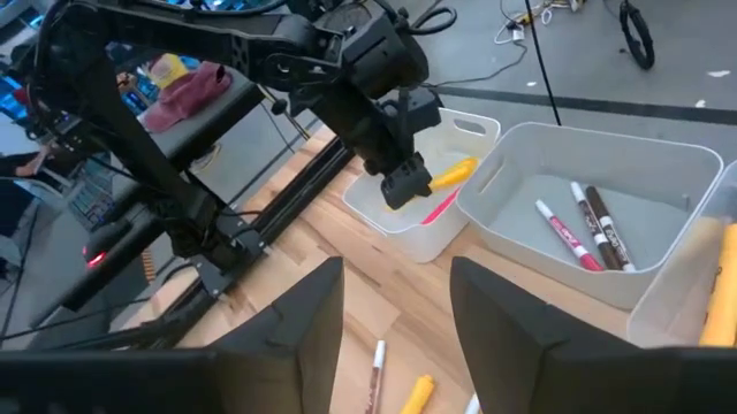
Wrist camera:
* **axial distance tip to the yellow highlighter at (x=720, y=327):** 0.13m.
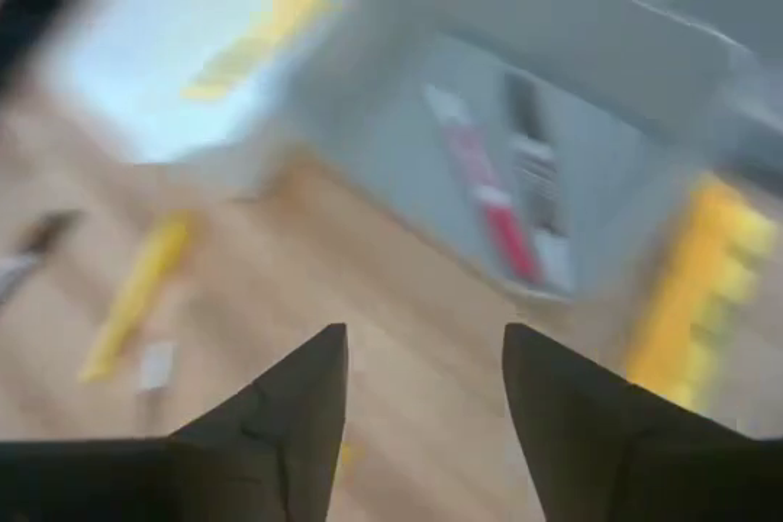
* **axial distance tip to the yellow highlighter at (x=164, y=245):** 0.22m.
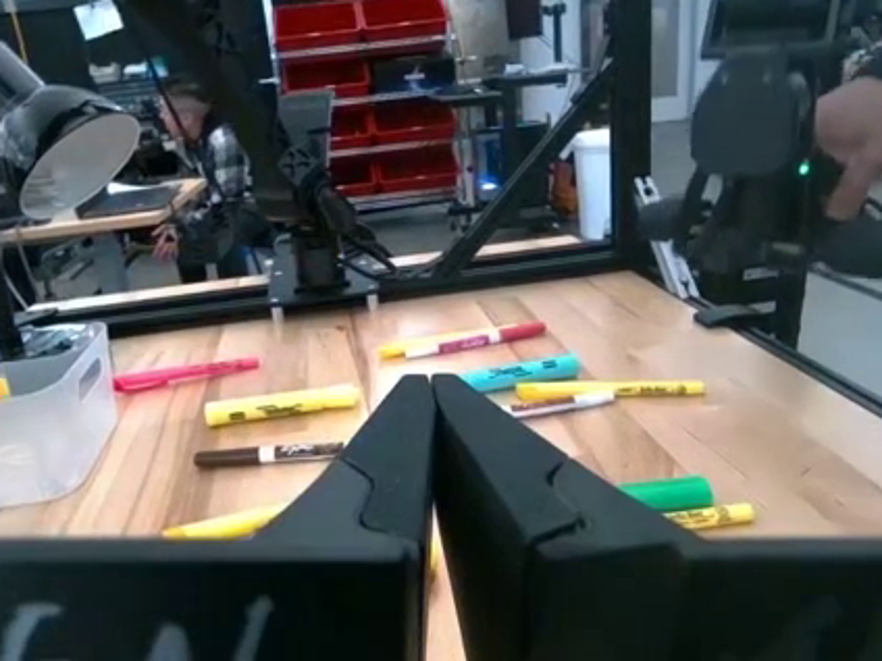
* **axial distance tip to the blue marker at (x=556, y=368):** 0.39m.
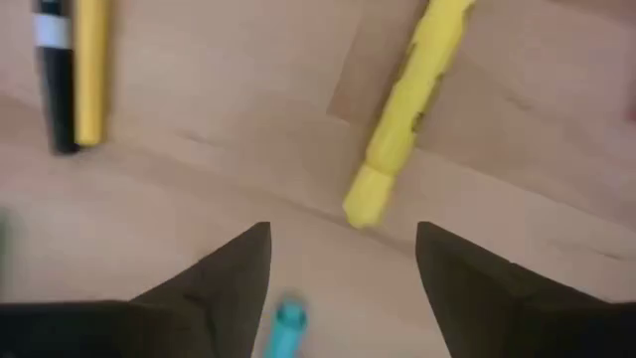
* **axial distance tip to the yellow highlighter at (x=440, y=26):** 0.04m.
